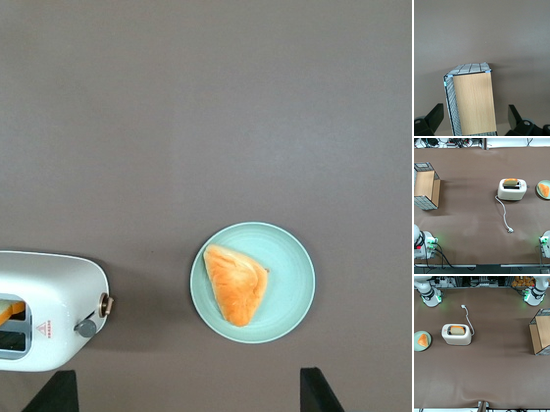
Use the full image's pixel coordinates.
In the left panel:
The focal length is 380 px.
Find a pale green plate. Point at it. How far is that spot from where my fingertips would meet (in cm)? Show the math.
Where the fingertips would meet: pixel (192, 366), depth ≈ 15.5 cm
Pale green plate: pixel (296, 285), depth ≈ 61.9 cm
Ahead = object depth − fingertip depth = 61.9 − 15.5 = 46.4 cm
Right of the fingertips ≈ 14.2 cm
Down from the fingertips ≈ 2.8 cm
Straight-line distance = √(ahead² + right² + down²) = √(46.4² + 14.2² + 2.8²) = 48.6 cm
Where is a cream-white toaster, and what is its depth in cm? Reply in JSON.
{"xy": [60, 284], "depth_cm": 50.0}
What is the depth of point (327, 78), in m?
0.59
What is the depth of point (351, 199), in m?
0.61
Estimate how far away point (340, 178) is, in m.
0.60
